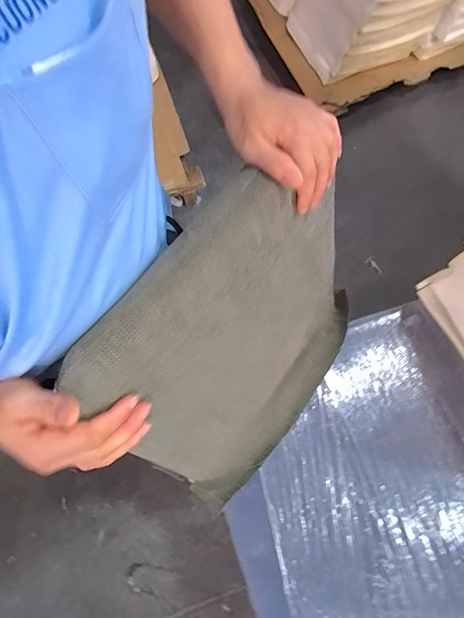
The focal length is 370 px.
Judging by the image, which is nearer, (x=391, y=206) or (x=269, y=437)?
(x=269, y=437)

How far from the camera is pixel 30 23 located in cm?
17.2

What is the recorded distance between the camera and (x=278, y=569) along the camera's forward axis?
58.3cm

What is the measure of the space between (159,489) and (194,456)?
2.454 ft

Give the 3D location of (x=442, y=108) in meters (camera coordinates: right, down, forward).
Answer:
(1.041, -0.991, 1.819)

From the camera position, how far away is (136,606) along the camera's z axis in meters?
1.092

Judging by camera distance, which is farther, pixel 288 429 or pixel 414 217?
pixel 414 217

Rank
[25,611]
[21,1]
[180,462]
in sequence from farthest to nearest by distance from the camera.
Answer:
[25,611], [180,462], [21,1]

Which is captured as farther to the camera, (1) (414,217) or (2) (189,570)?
(1) (414,217)

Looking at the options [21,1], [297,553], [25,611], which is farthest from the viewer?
[25,611]

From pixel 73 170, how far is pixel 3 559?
1.360 meters

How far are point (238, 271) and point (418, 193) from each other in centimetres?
171.6

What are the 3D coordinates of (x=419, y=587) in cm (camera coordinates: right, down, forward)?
(29.5, 43.8, 57.8)

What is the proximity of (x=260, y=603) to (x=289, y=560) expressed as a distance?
7.6 cm

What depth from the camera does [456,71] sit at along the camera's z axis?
1.750 meters

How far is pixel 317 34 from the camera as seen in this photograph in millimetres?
1512

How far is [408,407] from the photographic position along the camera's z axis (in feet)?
2.195

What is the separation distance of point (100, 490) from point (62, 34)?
1268mm

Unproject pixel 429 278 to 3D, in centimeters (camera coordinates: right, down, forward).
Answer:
(38.3, -5.9, 71.0)

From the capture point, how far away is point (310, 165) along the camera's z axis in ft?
1.277

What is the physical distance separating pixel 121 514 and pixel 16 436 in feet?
3.455

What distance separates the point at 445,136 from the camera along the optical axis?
5.908ft

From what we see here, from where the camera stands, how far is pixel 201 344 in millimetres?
399
